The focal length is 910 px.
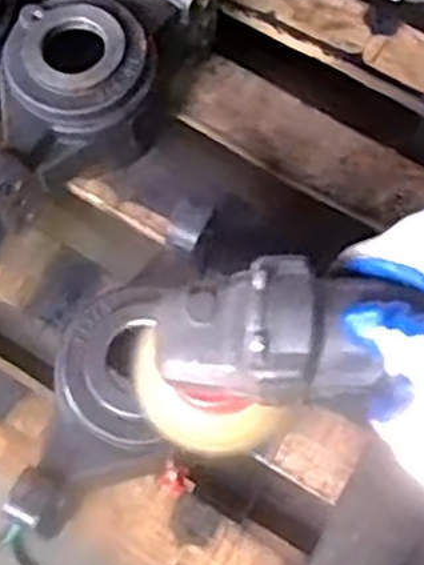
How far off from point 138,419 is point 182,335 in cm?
9.7

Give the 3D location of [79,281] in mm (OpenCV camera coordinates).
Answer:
(-99, -1, 677)

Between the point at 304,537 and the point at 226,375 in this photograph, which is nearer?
the point at 226,375

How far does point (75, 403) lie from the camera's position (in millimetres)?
559

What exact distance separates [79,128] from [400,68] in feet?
0.918

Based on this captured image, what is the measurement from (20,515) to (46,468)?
1.22 inches

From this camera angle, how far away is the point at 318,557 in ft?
2.342

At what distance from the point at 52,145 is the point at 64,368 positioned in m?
0.167

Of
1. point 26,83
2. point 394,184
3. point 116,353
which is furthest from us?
point 394,184

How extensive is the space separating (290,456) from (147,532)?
0.110 m

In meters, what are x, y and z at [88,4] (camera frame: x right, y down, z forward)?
(-0.088, -0.199, 0.641)

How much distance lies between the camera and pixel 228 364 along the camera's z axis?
1.513 ft

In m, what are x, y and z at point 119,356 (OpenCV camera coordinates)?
(-0.057, 0.045, 0.560)

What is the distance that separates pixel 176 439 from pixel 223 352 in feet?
0.290

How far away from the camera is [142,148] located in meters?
0.684

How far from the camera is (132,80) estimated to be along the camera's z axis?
627mm

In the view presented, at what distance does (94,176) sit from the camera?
706 mm

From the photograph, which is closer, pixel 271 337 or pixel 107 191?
pixel 271 337

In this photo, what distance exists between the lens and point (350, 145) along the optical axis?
71.7 centimetres

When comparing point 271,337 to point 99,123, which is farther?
point 99,123

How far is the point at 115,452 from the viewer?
57.0 centimetres

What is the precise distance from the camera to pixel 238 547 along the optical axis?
2.034ft

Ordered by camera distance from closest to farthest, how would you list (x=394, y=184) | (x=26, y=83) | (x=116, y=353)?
(x=116, y=353) < (x=26, y=83) < (x=394, y=184)
